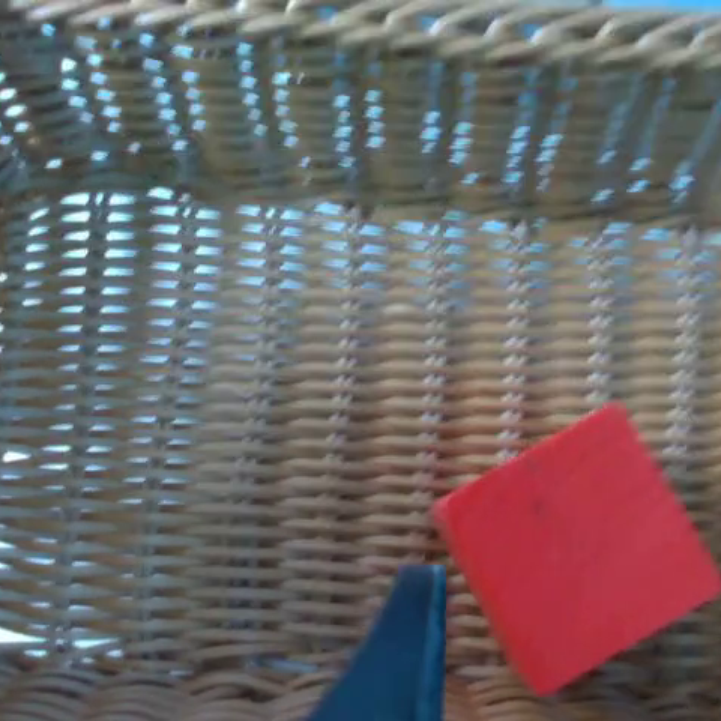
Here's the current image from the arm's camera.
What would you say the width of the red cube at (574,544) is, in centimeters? about 5.0 centimeters
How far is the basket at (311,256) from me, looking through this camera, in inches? about 10.6 inches
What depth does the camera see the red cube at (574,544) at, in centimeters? about 20.5 centimeters
